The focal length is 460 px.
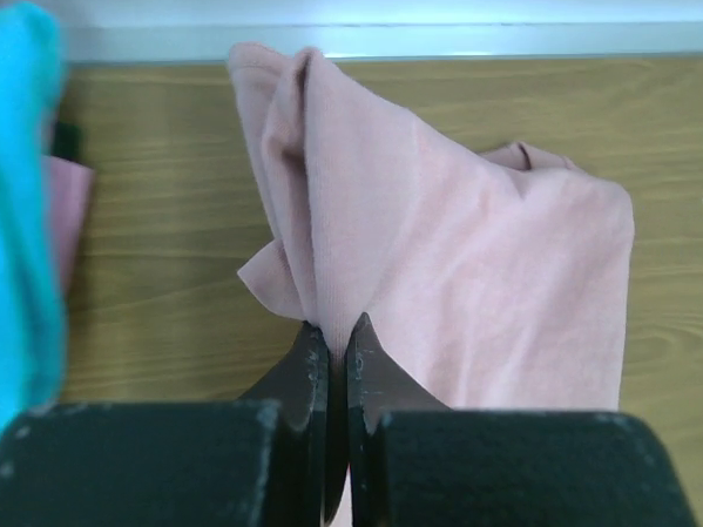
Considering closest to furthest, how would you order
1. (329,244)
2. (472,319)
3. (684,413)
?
(329,244) < (472,319) < (684,413)

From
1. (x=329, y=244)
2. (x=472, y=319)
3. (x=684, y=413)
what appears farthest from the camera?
(x=684, y=413)

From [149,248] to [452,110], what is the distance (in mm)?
196

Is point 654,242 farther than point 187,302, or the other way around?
point 654,242

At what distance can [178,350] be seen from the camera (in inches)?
9.93

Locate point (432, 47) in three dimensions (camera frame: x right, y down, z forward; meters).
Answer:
(0.050, -0.133, 0.284)

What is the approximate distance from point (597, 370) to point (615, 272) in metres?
0.056

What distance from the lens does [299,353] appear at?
105 mm

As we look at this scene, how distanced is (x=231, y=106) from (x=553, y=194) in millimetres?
191

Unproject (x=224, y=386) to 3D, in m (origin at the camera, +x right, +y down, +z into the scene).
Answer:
(-0.071, 0.069, 0.252)

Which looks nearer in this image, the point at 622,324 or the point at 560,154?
the point at 622,324

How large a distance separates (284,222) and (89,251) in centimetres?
17.6

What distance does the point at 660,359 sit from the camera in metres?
0.276

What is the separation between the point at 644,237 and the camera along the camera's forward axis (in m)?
0.283

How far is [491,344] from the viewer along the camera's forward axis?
0.818 feet

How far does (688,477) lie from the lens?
0.270 m

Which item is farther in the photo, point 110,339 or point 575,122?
point 575,122

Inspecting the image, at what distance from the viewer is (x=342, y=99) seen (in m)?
0.135

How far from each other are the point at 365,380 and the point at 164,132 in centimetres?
22.9

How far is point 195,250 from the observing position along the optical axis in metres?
0.258

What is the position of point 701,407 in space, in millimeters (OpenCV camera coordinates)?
(211, 87, 275)

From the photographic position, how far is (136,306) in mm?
253

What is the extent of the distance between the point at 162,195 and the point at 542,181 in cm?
21.5
